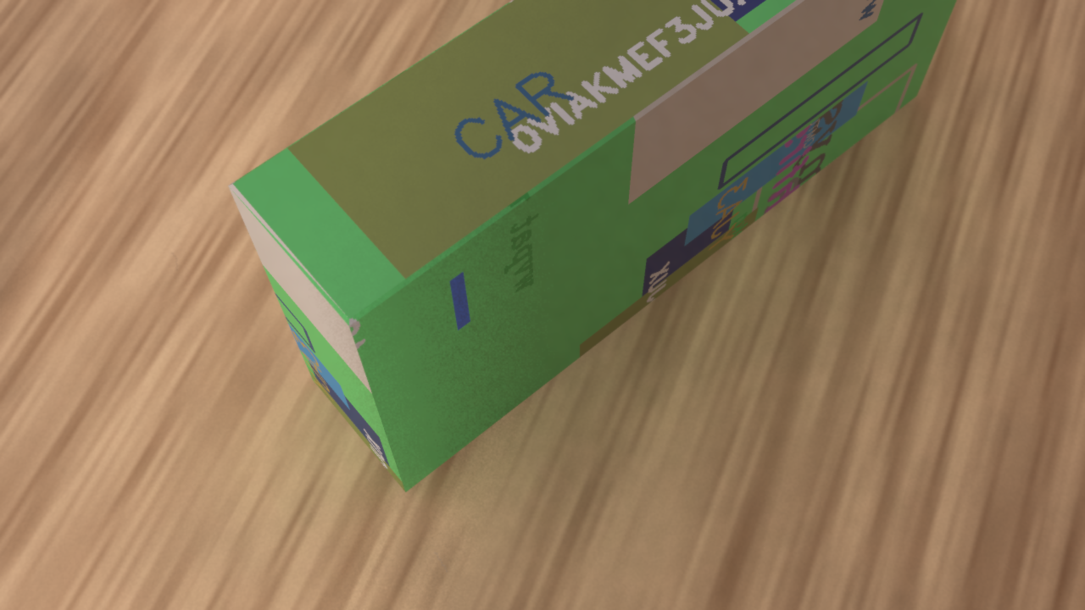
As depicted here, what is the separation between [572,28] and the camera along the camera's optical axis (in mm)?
262

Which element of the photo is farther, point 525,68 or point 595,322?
point 595,322

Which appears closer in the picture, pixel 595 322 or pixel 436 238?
pixel 436 238

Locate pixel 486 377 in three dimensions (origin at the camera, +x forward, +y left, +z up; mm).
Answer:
(296, 13, -17)

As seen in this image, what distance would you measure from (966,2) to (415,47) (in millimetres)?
172

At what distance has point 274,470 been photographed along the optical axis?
31.9 cm

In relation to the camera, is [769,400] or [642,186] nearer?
[642,186]

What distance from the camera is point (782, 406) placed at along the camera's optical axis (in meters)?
0.33

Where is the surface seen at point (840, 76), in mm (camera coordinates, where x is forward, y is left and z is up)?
(314, -75, 58)

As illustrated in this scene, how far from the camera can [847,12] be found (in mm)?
286

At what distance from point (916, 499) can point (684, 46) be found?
133 mm

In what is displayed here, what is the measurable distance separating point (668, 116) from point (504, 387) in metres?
0.09

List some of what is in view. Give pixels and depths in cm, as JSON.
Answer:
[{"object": "box", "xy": [553, 191], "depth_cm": 24.9}]

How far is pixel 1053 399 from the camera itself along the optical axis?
32.6 centimetres

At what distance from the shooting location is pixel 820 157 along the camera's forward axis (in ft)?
1.15

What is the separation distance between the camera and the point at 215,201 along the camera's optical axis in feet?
1.17

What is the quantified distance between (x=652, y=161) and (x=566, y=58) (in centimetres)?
3.1

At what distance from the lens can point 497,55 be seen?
0.26m
